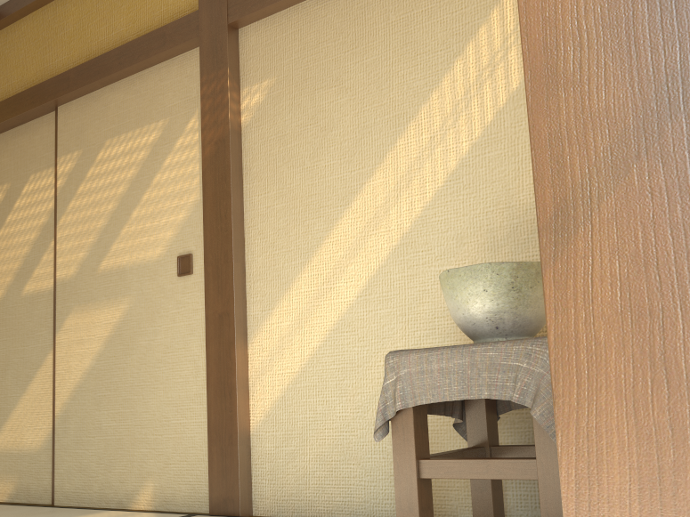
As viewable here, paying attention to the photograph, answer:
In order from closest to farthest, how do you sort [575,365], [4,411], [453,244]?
[575,365] → [453,244] → [4,411]

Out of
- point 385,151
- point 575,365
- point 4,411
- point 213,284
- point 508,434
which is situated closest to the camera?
point 575,365

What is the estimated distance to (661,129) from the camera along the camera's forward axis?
1.40ft

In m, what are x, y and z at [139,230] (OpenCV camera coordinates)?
(-1.05, -0.14, 4.09)

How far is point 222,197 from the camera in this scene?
362 centimetres

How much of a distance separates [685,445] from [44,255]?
15.2 feet

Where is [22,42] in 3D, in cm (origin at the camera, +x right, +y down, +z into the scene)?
(-197, -132, 497)

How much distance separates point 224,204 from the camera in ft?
11.8

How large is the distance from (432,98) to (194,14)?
4.78 feet

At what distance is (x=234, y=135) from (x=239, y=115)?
0.11 meters

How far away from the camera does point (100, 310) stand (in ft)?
13.8

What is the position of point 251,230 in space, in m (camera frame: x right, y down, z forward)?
(-0.42, -0.12, 3.59)

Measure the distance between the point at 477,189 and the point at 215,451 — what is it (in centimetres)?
163

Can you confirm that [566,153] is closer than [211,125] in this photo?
Yes

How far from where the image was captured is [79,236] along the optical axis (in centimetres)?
440

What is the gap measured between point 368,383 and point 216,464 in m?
0.84

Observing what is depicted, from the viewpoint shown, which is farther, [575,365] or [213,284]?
[213,284]

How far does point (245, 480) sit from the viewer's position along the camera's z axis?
11.1 ft

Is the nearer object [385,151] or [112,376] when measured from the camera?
[385,151]

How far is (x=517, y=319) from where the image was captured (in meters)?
2.21

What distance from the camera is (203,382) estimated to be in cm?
368

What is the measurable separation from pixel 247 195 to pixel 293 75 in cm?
58

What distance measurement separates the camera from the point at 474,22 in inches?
118
